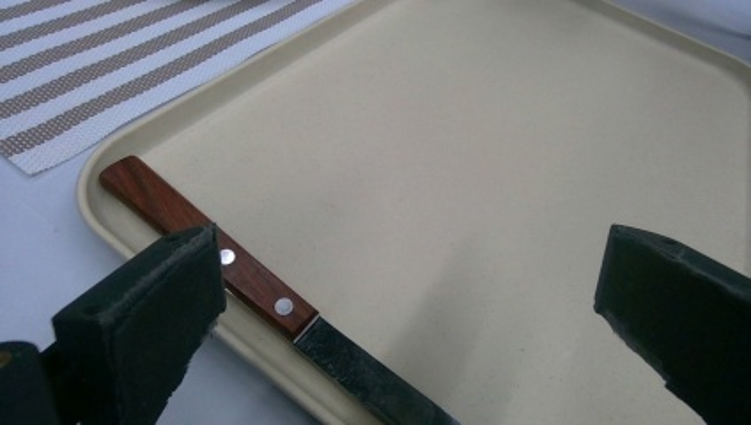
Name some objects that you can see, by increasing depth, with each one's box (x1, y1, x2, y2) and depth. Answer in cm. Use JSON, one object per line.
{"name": "knife with wooden handle", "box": [99, 156, 459, 425], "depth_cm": 14.5}
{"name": "beige tray", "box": [78, 0, 751, 425], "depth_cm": 18.6}
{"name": "striped placemat", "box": [0, 0, 354, 174], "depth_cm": 18.8}

